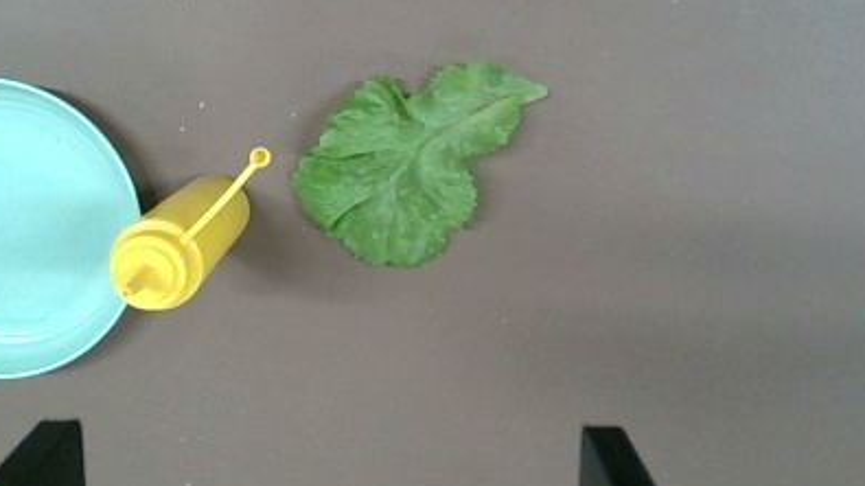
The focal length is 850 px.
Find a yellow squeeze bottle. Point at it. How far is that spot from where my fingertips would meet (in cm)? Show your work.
Where the fingertips would meet: at (339, 445), depth ≈ 16.4 cm
Yellow squeeze bottle: at (167, 252), depth ≈ 41.7 cm
Forward = object depth - fingertip depth = 41.7 - 16.4 = 25.3 cm
Right of the fingertips ≈ -10.1 cm
Down from the fingertips ≈ -0.3 cm
Straight-line distance = √(forward² + right² + down²) = √(25.3² + (-10.1)² + (-0.3)²) = 27.2 cm
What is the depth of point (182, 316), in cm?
57.4
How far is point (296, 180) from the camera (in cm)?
55.5
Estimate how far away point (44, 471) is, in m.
0.134
